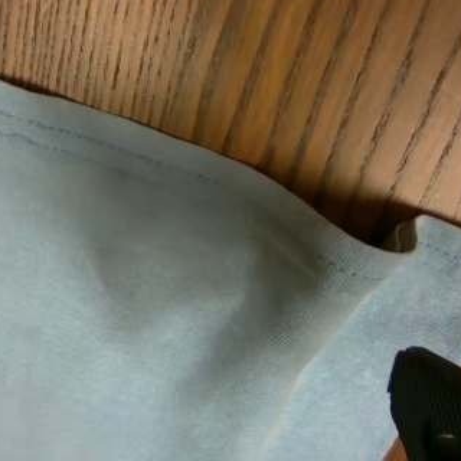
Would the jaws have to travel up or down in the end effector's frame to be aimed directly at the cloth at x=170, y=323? Down.
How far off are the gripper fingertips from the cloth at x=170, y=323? 2.8 inches.
